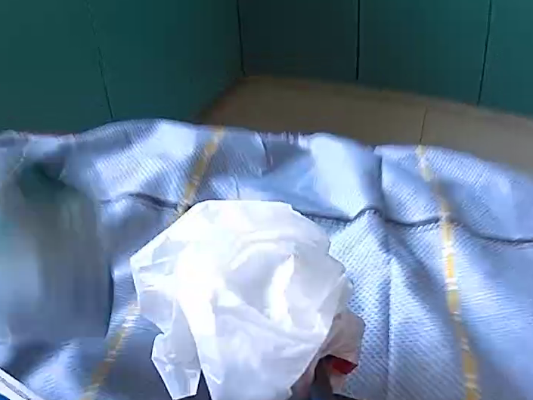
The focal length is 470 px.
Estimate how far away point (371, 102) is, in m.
1.47
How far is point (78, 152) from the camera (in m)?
0.32
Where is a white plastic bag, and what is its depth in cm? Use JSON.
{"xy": [241, 286], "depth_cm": 11.2}
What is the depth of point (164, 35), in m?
1.11
